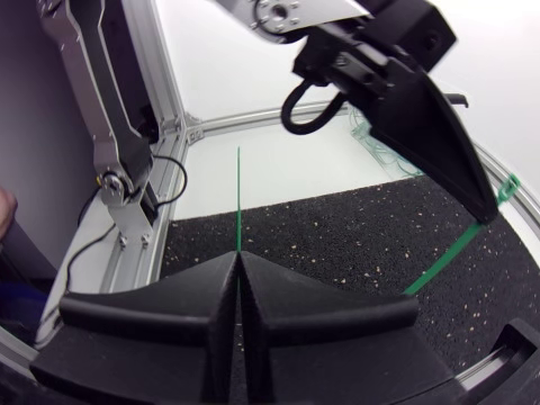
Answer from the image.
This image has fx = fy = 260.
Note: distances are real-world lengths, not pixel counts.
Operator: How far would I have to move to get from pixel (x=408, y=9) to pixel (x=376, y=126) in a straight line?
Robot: 92 mm
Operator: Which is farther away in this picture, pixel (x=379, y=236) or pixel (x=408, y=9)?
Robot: Pixel (x=379, y=236)
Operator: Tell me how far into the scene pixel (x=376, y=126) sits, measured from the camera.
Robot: 128 mm
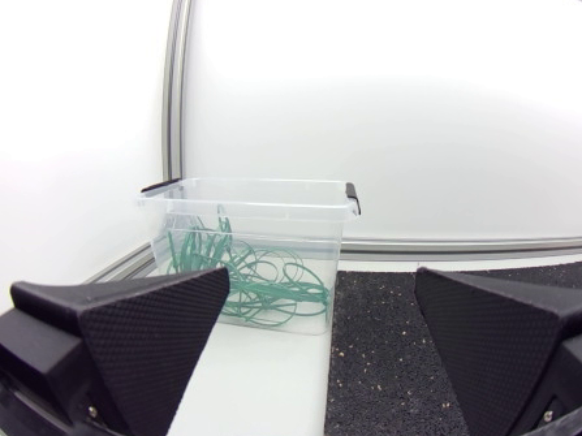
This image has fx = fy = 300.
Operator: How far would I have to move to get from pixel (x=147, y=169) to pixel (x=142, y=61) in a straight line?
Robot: 225 mm
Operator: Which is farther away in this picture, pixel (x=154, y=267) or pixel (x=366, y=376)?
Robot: Pixel (x=154, y=267)
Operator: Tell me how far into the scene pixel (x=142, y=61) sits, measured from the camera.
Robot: 482 mm
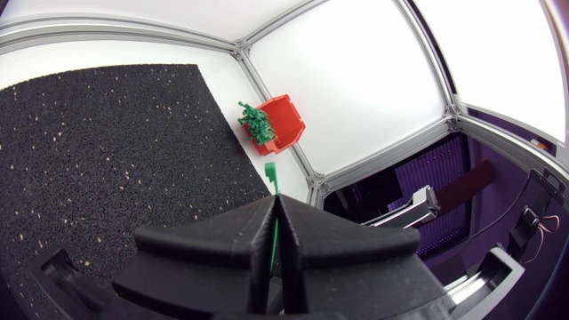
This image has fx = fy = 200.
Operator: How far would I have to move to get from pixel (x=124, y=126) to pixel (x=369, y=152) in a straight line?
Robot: 869 mm
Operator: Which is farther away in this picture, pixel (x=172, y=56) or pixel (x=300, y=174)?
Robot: Pixel (x=300, y=174)
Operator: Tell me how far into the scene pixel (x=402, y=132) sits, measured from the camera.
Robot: 759 mm
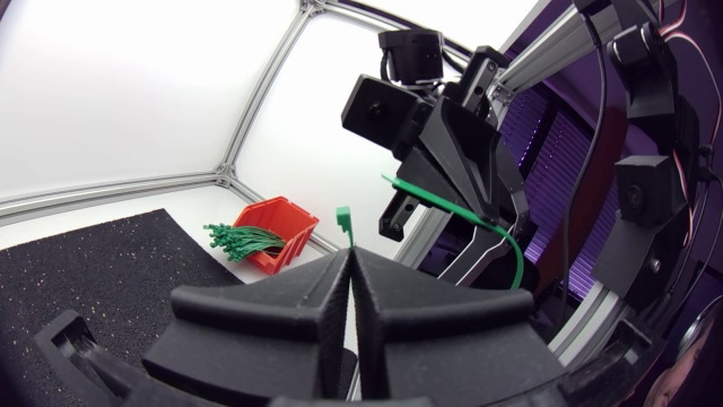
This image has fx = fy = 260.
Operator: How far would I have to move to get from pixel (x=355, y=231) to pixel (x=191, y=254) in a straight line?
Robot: 518 mm
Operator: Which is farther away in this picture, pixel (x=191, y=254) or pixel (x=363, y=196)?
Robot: Pixel (x=363, y=196)
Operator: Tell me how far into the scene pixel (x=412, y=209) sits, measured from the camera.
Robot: 194 mm
